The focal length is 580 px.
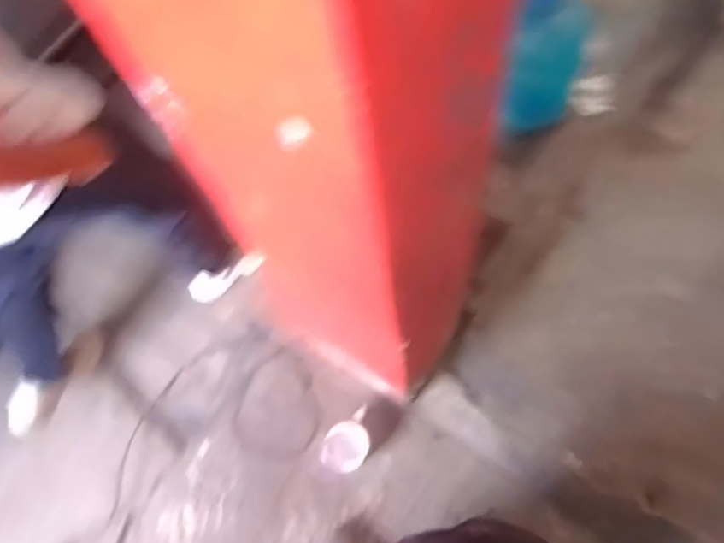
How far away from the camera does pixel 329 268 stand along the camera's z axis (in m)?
1.548

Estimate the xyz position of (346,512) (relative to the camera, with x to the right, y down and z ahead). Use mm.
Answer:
(-35, 589, 1419)

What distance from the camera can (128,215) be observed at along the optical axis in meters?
1.192

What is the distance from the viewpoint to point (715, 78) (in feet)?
5.111

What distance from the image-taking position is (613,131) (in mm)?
1609

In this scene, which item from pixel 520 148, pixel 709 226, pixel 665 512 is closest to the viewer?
pixel 665 512

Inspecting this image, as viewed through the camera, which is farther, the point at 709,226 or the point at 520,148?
the point at 520,148

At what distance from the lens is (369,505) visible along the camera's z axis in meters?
1.414

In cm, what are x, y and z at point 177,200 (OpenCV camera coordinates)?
(-37.9, -14.6, 123.0)

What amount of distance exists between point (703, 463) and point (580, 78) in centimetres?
111.4

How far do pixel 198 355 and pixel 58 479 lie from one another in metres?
0.446

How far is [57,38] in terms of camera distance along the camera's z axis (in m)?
0.882

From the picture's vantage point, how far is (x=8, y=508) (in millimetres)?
1498

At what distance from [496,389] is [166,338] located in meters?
0.895

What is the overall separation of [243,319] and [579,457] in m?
0.944

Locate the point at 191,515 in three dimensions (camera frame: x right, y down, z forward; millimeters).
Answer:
(-414, 598, 1457)

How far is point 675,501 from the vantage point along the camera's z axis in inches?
51.61

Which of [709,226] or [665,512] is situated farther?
[709,226]

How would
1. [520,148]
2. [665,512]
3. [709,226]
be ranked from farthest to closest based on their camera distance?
[520,148] > [709,226] > [665,512]

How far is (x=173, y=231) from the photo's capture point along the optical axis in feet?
4.220

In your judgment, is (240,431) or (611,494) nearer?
(611,494)

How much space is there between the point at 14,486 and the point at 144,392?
14.64 inches

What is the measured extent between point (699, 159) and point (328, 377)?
3.798 ft
